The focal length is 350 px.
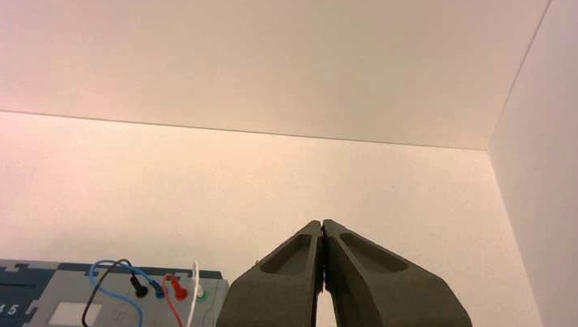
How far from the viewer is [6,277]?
418mm

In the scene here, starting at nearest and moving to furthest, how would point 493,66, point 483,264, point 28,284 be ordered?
point 28,284 → point 483,264 → point 493,66

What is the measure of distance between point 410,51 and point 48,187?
0.681 metres

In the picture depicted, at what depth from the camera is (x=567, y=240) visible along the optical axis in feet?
1.334

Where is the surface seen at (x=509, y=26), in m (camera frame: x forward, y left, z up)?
(0.516, -0.338, 0.210)

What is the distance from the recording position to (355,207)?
577mm

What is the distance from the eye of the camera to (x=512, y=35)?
0.524 meters

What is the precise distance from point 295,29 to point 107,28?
34.5 centimetres

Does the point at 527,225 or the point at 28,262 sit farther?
the point at 527,225

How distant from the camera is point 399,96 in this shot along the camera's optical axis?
0.623 meters

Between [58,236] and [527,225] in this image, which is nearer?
[527,225]

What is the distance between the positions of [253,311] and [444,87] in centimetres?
61.7

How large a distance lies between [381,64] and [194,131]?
40.0cm

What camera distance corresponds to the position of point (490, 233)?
0.527 meters

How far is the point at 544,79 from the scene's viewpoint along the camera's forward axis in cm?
48.8

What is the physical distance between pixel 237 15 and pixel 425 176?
0.431m

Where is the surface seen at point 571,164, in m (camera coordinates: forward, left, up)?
(0.414, -0.353, -0.001)

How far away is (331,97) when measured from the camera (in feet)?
2.130

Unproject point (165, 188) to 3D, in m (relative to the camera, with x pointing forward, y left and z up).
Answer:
(0.627, 0.220, -0.045)

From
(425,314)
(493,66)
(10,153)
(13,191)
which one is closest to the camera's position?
(425,314)

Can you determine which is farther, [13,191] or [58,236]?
[13,191]

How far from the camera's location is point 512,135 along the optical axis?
0.566 metres

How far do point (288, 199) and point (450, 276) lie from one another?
0.910 ft
